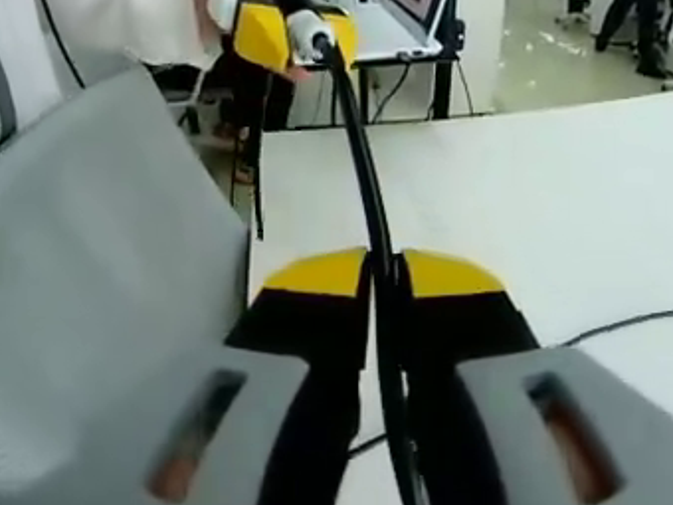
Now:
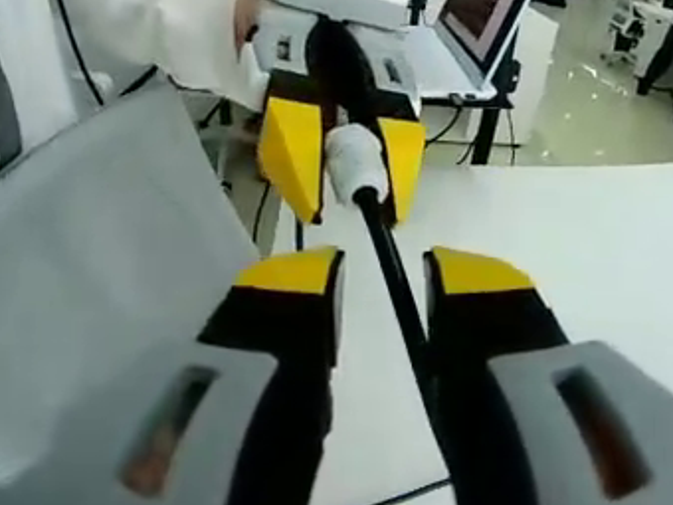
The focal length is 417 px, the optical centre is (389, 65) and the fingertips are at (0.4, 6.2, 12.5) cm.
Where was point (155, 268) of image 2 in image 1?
[146, 236]
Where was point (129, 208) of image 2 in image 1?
[116, 179]
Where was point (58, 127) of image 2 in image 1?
[46, 107]
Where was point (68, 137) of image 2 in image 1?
[55, 116]
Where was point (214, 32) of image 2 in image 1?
[176, 12]
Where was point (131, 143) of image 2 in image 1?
[112, 119]
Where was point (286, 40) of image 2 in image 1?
out of view
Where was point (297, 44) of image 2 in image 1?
out of view
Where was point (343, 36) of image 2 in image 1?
out of view
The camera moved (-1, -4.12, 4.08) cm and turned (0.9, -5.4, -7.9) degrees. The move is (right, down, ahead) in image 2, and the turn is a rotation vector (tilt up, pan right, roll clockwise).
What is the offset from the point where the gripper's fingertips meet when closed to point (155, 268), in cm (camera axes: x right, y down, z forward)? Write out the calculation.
Match in image 1: (146, 236)
Lens distortion: too large to triangulate
Depth by eye ~ 26.8 cm
Right of the camera ~ -18.9 cm
Down from the camera ~ 16.4 cm
Offset = (right, down, depth) - fingertips = (-18.9, 16.4, 26.8) - (0.4, 6.2, 12.5) = (-19.3, 10.2, 14.3) cm
Would closing now pinch that exact spot? no
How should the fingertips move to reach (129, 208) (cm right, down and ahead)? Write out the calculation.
Match in image 1: (116, 179)
Lens distortion: too large to triangulate
Depth by eye ~ 26.2 cm
Right of the camera ~ -20.0 cm
Down from the camera ~ 11.1 cm
Offset = (right, down, depth) - fingertips = (-20.0, 11.1, 26.2) - (0.4, 6.2, 12.5) = (-20.4, 4.9, 13.7) cm
Would closing now pinch that exact spot? no
